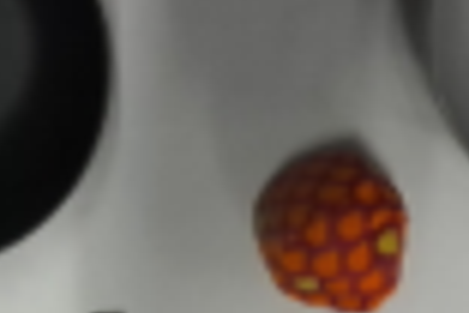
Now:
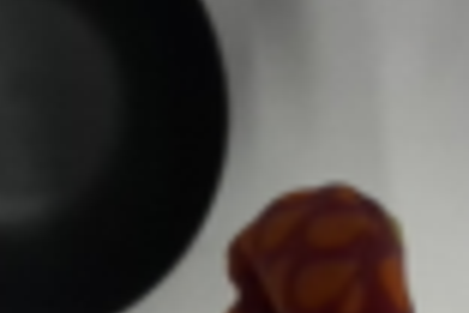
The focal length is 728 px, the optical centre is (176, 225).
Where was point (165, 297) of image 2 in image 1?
[45, 247]
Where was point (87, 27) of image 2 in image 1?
out of view
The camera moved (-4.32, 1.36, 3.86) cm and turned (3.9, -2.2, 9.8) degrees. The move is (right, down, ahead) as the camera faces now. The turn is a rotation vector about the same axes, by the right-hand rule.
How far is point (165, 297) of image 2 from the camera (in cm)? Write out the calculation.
Match in image 1: (45, 247)
Lens distortion: small
Corrected for the turn = (45, 247) rotated by (-3.9, 2.2, -9.8) degrees = (83, 316)
Parallax in x = 83 - 165 = -82 px
Pixels from centre = 83 - 176 = -93 px
Depth = (focal length · move right - pixels from centre · move ahead) / parallax = (728 · (-4.32) - (-93) · 3.86) / (-82) = (-3144.96 - (-358.98)) / (-82) = -2785.98 / (-82) = 34.0 cm
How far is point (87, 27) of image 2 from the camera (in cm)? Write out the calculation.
Match in image 1: out of view, so can't triangulate
Depth by eye ≈ 30.7 cm
